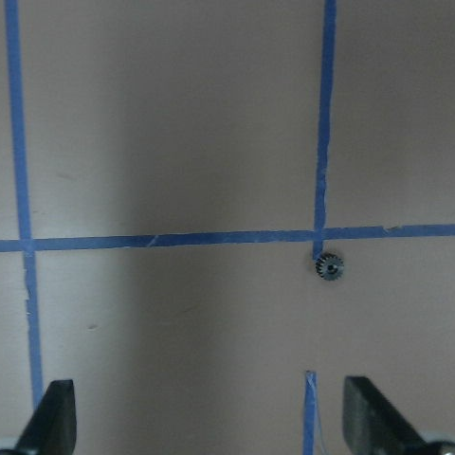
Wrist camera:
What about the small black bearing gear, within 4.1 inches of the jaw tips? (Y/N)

N

